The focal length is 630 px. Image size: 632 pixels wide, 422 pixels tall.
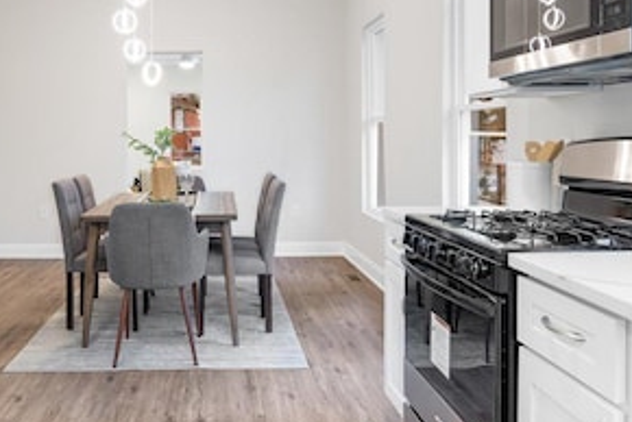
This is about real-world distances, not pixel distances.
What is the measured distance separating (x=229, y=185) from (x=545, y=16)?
4695 millimetres

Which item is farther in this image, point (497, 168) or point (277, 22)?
point (277, 22)

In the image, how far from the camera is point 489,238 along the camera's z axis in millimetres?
1824

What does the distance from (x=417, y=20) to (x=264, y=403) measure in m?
2.57

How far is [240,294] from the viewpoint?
484cm

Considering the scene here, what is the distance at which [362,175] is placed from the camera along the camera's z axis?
5888mm

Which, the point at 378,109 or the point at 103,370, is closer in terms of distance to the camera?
the point at 103,370

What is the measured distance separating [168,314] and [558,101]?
9.09 ft

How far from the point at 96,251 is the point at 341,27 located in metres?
3.89

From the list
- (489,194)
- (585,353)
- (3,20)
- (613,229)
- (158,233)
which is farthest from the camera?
(3,20)

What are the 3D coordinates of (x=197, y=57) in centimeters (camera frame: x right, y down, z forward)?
(-123, -159, 627)

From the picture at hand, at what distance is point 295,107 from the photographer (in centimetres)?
638

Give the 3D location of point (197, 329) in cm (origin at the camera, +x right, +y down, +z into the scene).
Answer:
(-74, 72, 387)

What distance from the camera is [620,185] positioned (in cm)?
215

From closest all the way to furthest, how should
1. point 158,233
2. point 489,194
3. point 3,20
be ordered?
point 158,233 < point 489,194 < point 3,20

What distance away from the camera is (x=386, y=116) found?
4932 millimetres

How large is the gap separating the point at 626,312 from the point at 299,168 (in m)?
5.32

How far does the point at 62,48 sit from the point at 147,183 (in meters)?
2.41

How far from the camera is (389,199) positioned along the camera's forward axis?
4680 millimetres

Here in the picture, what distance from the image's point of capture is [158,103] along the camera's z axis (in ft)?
29.9

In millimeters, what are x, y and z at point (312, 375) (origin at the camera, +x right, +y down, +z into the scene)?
(-38, 818, 3298)

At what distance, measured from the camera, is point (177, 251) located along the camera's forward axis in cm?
320

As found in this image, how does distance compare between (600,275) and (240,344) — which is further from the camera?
(240,344)
